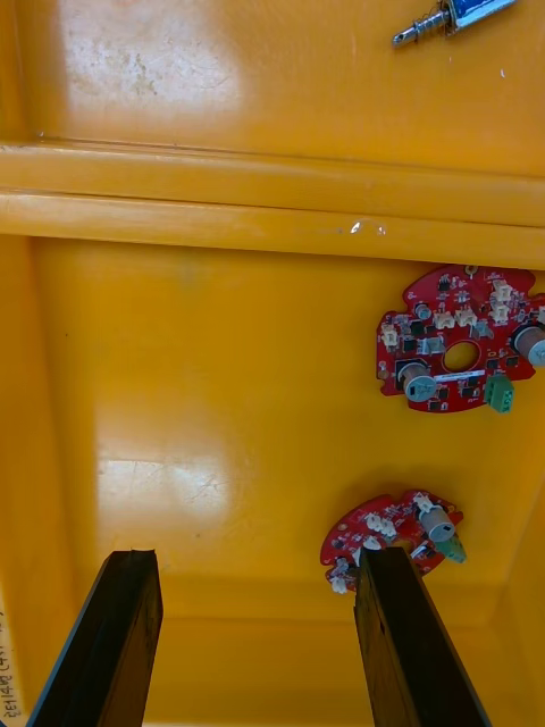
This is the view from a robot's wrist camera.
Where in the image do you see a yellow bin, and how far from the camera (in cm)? <228, 398>, 25.3 cm
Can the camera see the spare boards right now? yes
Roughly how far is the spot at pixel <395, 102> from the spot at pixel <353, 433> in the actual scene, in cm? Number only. 17.2
